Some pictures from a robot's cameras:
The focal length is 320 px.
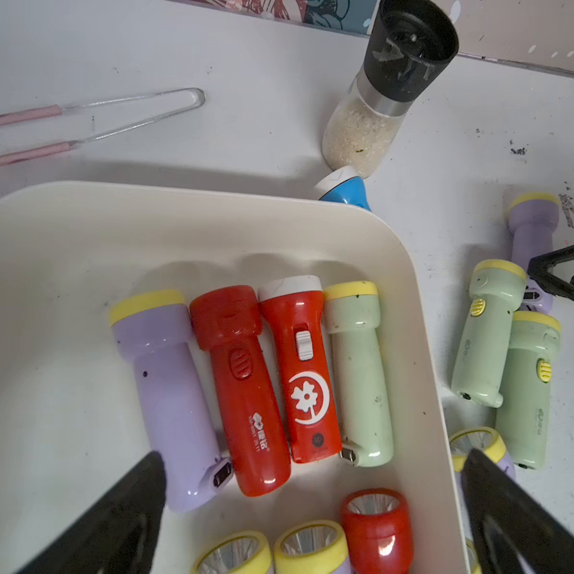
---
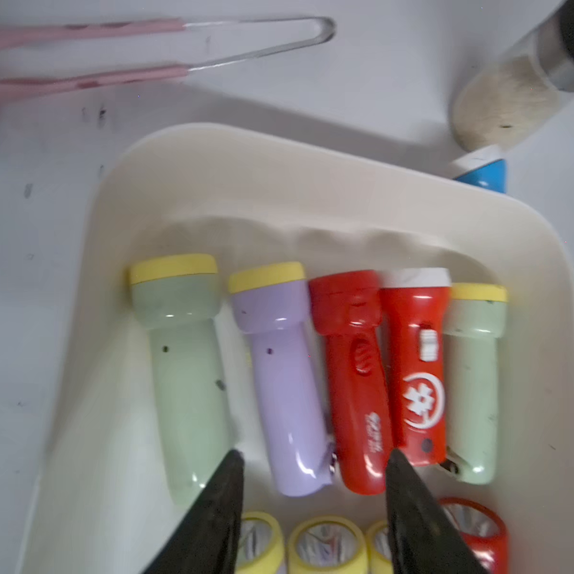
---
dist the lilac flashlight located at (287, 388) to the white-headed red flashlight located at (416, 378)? Approx. 80 mm
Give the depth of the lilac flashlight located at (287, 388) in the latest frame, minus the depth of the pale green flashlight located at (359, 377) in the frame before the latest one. -51 mm
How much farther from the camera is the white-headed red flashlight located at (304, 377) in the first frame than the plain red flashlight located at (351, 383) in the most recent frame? 32 mm
